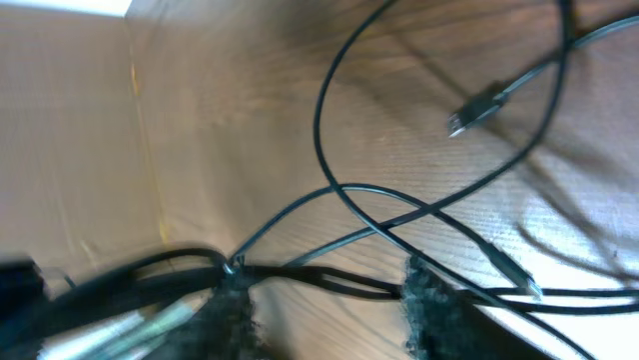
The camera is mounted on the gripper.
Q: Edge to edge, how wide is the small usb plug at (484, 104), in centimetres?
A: 1.7 cm.
